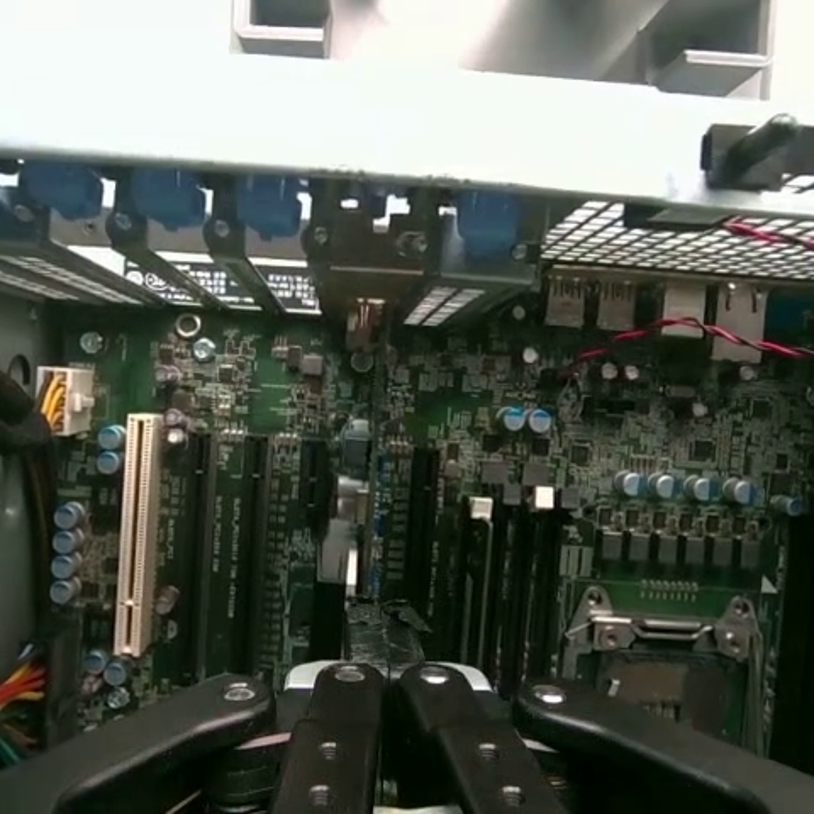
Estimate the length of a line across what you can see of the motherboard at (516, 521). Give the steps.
Actual span ≈ 26.4 cm
Endpoints: (82, 505), (786, 532)
Apparent span = √((786 - 82)² + (532 - 505)²) = 705 px
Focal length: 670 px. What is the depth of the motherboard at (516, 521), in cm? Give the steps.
Depth = focal length · actual span / apparent span = 670 · 26.4 / 705 = 25.1 cm
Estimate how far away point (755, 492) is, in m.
0.247
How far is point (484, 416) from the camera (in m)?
0.247
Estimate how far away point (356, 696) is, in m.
0.103
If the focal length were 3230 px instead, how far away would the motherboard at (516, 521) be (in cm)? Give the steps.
Depth = focal length · actual span / apparent span = 3230 · 26.4 / 705 = 121.0 cm
